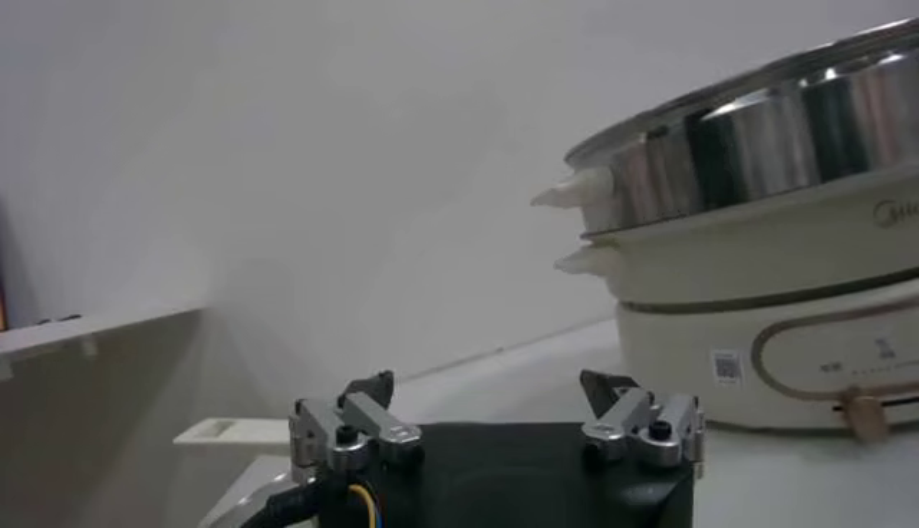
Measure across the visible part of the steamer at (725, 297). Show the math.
True size: about 22.0 cm
Edges: (725, 81), (725, 422)
Size in pixels = 422 - 81 = 341 px
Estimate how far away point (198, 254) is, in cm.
70.5
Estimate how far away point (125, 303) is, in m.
0.704
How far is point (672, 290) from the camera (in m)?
0.329
